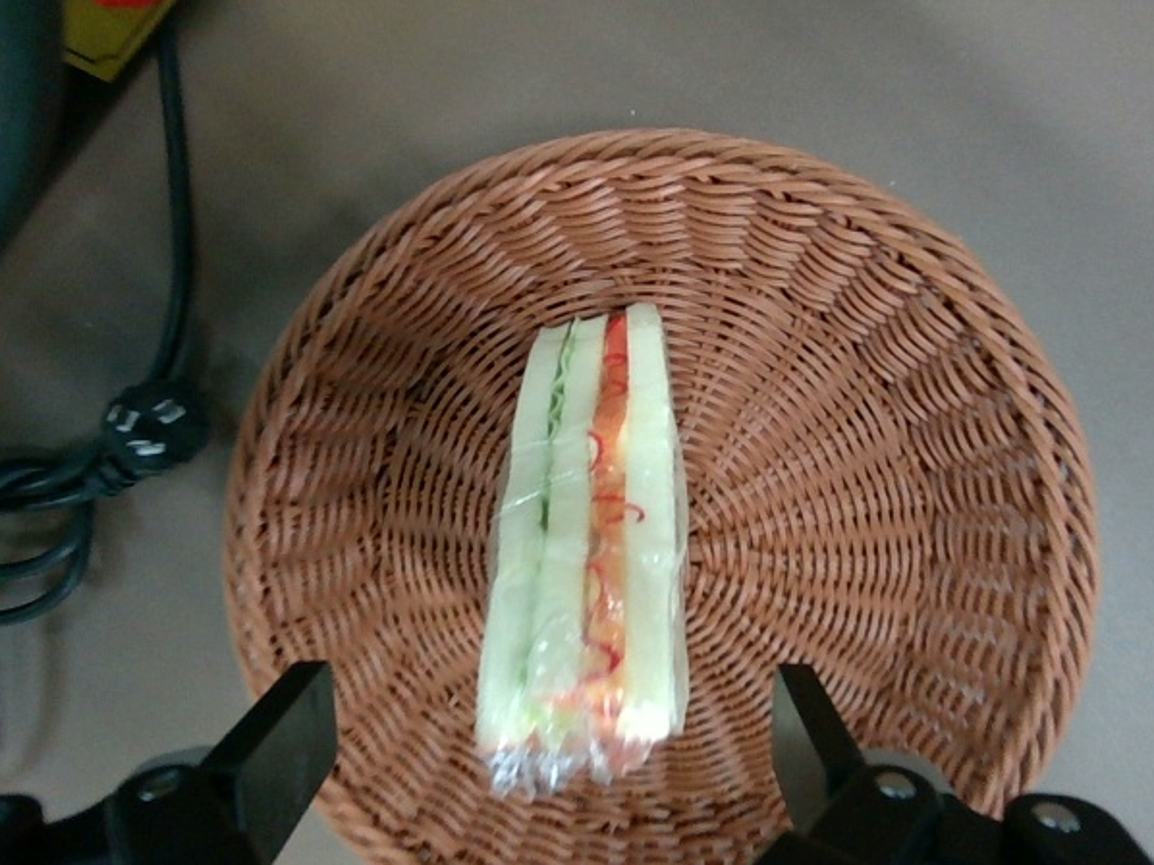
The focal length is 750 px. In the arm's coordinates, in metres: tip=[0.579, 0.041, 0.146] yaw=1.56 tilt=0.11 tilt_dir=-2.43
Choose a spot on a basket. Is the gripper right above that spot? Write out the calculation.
Basket: at (861, 425)
Spot straight below the gripper: (572, 637)
Error right in the picture ≈ 0.097 m
Error up in the picture ≈ 0.044 m
Picture right, in the arm's axes = (cos(yaw), sin(yaw)) = (cos(1.56), sin(1.56)) = (0.011, 1.000)
Picture up, in the arm's axes = (-sin(yaw), cos(yaw)) = (-1.000, 0.011)
Move = error right · picture right + error up · picture up = 0.097 · (0.011, 1.000) + 0.044 · (-1.000, 0.011) = (-0.043, 0.097) m
Goal = tip + move = (0.579, 0.041) + (-0.043, 0.097) = (0.536, 0.138) m
Distance to move = √((-0.043)² + 0.097²) = 0.106 m
Lined up (within 0.02 m)? 0.106 ≥ 0.02, so no
